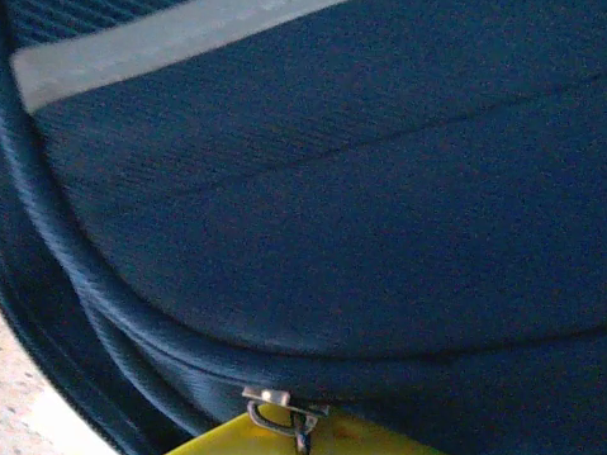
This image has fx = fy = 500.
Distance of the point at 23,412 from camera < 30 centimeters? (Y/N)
Y.
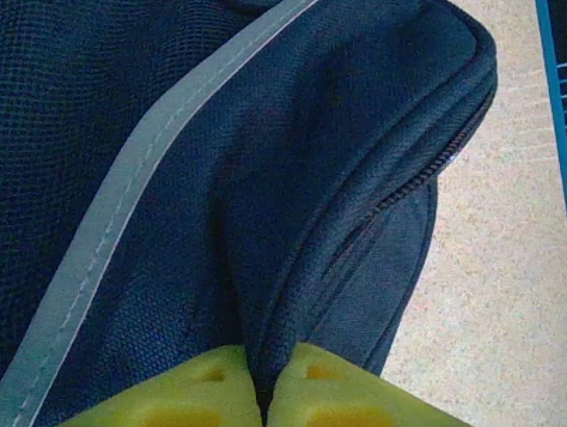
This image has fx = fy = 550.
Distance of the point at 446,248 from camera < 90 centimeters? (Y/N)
Y.
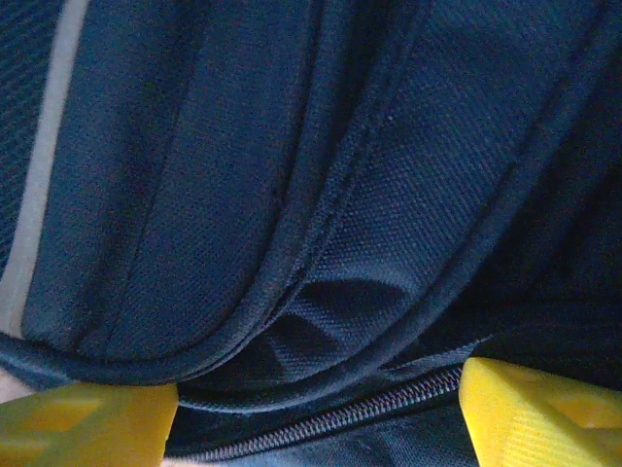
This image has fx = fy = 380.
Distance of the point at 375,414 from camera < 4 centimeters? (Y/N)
N.
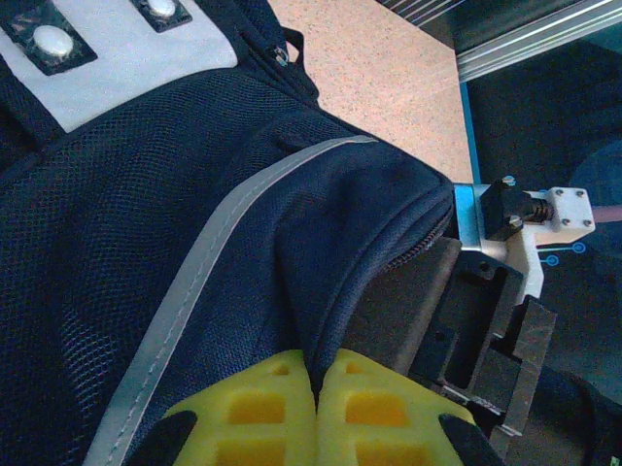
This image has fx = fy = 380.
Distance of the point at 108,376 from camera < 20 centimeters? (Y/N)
Y.
